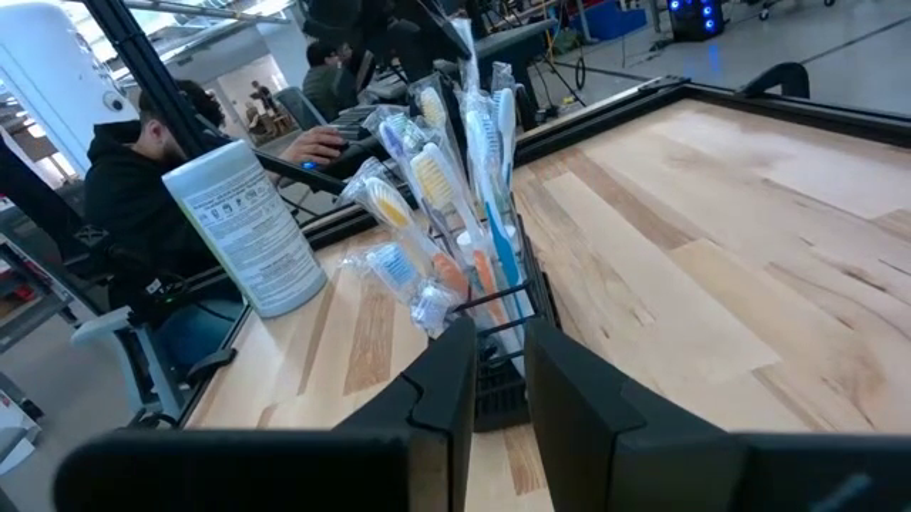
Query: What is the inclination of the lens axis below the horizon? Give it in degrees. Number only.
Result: 26
